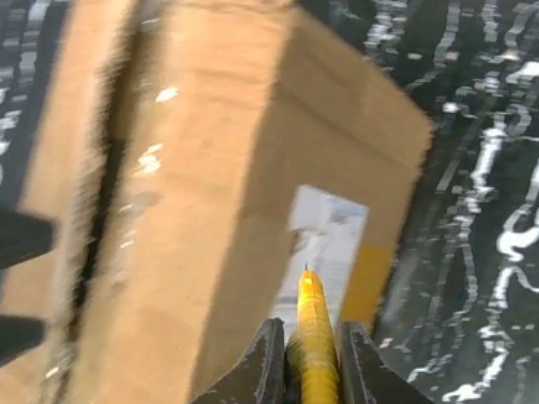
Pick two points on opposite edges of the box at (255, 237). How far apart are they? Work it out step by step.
True span: about 22.4 cm
Opposite edges: (30, 181), (388, 271)
Span in pixels = sqrt((388 - 30)^2 + (271 - 181)^2) = 369 px
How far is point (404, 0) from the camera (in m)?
0.41
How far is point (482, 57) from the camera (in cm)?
38.1
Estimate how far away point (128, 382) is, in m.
0.26
